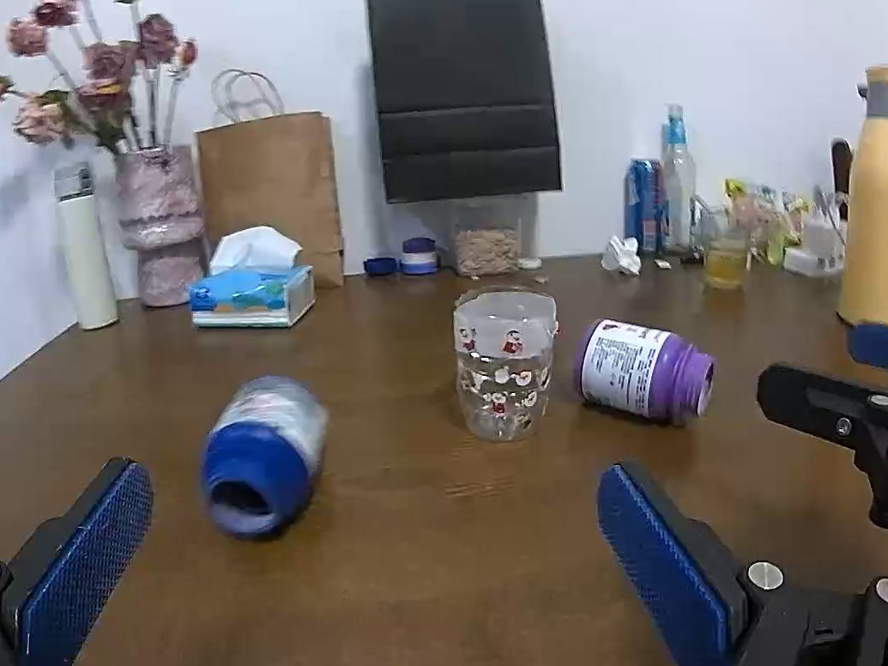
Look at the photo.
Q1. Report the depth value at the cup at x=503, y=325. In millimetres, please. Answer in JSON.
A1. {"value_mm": 311}

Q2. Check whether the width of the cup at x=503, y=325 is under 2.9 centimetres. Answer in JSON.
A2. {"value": false}

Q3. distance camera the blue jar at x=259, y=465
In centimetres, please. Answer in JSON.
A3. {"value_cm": 25.0}

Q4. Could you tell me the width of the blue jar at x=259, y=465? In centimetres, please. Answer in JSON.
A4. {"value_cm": 6.1}

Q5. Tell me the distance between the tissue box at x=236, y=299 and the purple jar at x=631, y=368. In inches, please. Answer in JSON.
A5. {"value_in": 17.2}

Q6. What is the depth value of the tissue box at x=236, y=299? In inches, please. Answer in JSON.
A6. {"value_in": 23.8}

